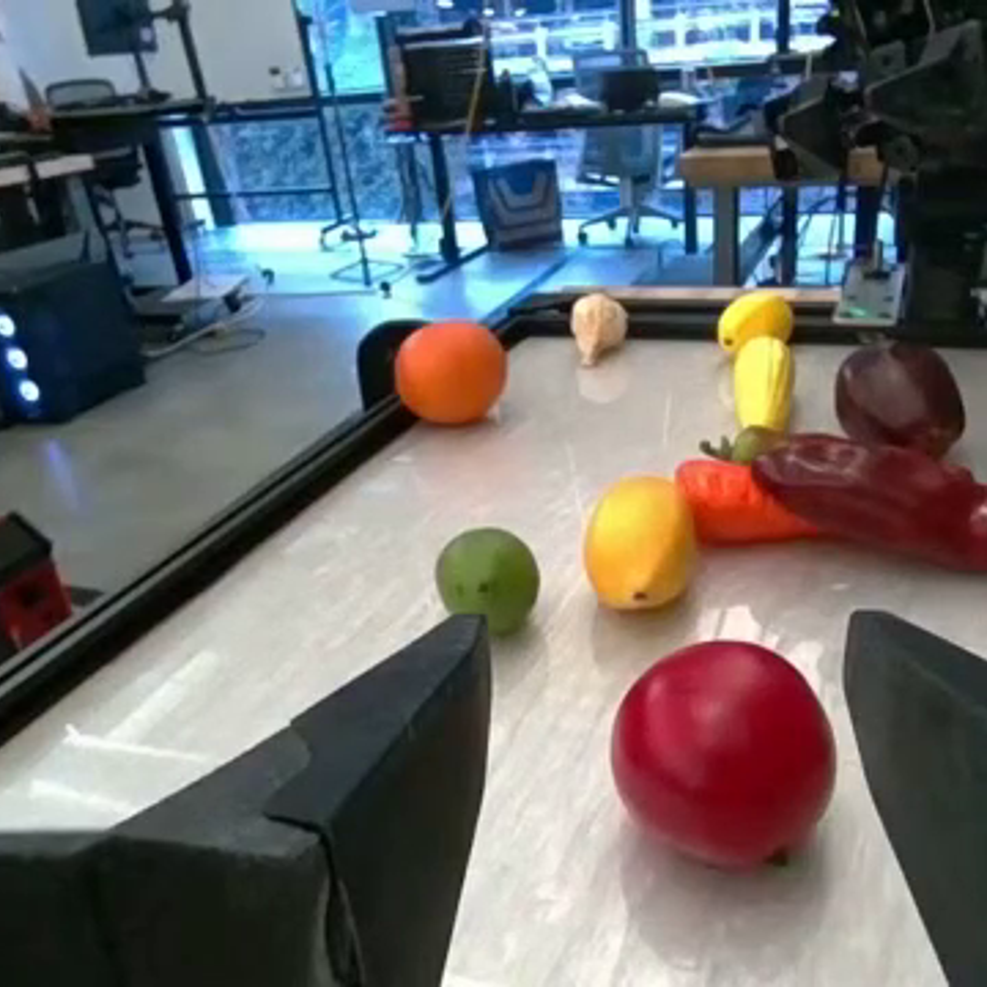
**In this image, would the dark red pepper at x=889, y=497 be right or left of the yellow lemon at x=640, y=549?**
right

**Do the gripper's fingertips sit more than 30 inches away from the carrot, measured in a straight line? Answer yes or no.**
no

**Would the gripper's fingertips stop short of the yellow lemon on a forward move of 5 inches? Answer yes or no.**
yes

